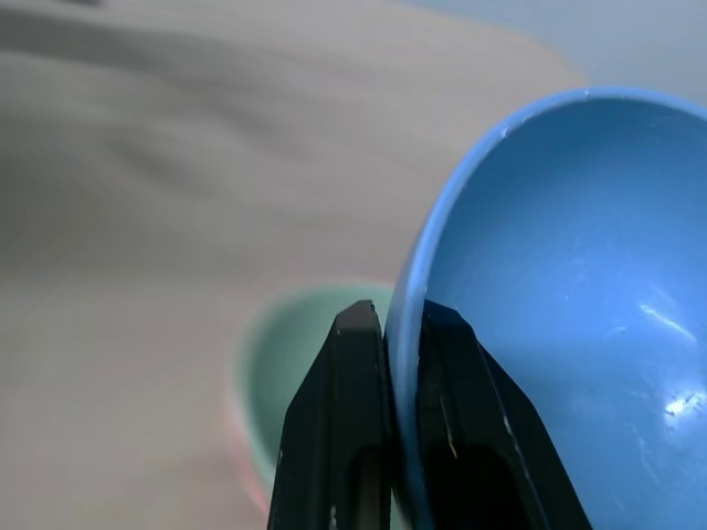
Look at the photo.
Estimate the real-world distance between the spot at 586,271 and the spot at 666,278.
0.028 m
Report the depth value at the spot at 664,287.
0.140 m
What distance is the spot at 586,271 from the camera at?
0.136 m
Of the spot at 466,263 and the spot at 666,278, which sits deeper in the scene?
the spot at 666,278
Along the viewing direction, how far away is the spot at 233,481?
0.190 m
